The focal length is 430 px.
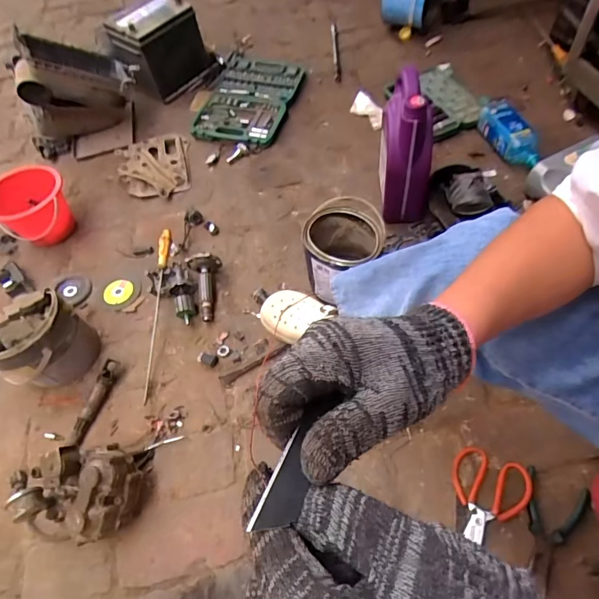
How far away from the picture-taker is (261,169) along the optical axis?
115.5 centimetres

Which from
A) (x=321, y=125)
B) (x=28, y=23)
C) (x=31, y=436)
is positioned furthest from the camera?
(x=28, y=23)

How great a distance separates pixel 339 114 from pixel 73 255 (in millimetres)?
796

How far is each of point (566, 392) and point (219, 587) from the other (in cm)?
58.3

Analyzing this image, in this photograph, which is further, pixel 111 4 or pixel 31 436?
pixel 111 4

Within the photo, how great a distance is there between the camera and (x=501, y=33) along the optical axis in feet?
4.409

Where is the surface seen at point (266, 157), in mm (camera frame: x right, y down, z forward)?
(-85, -378, 1183)

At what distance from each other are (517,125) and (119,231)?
1.010m

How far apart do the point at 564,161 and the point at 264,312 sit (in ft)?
2.469

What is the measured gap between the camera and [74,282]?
1004mm

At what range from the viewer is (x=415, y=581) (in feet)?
0.519

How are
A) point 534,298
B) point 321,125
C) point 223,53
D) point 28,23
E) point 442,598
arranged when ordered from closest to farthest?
point 442,598
point 534,298
point 321,125
point 223,53
point 28,23

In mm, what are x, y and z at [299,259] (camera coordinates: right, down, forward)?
(3, -89, 975)

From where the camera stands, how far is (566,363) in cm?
40.5

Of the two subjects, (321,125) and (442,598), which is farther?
(321,125)

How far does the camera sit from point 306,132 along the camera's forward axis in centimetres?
123.3

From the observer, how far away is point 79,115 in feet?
3.844

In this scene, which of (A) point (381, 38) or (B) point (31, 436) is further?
(A) point (381, 38)

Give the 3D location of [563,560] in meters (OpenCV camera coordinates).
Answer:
(0.408, 0.403, 0.617)

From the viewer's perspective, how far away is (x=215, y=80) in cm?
132.1

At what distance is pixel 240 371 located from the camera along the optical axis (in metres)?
0.865

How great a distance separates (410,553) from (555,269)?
0.250 metres

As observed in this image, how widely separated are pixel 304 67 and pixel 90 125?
0.629 meters
